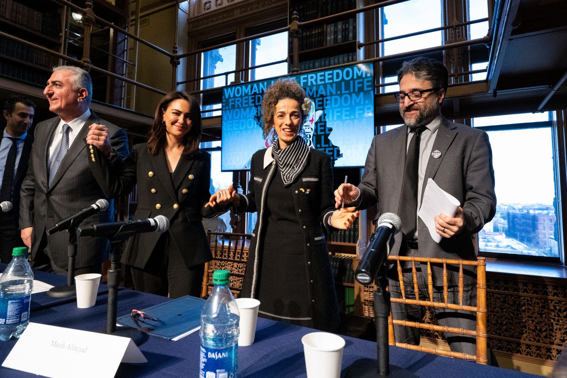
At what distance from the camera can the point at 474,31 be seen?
145 inches

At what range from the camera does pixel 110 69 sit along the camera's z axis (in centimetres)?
502

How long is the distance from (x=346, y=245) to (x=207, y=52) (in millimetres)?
4167

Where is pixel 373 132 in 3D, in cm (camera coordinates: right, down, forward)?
(83, -53, 319)

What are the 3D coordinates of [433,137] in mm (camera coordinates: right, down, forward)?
(634, -222, 1463)

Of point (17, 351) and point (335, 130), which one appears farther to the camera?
point (335, 130)

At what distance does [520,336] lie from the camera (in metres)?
2.59

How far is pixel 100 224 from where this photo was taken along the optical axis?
0.71 meters

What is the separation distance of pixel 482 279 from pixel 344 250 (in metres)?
2.38

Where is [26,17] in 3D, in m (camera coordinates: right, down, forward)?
(-3.01, -2.02, 3.87)

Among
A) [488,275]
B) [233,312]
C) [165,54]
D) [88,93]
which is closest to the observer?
[233,312]

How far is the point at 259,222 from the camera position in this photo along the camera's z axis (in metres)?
1.53

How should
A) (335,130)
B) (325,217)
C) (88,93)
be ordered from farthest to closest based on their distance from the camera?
(335,130)
(88,93)
(325,217)

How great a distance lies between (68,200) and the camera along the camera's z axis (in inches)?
62.1

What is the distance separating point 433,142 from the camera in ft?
4.73

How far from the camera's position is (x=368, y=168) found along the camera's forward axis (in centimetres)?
163

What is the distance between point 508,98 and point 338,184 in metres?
1.82

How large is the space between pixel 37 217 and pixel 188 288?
85 centimetres

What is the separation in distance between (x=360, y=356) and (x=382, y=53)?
417 cm

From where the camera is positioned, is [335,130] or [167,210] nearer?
[167,210]

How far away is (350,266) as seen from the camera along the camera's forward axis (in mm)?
3159

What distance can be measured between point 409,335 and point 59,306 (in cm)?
120

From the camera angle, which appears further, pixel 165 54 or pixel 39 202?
pixel 165 54
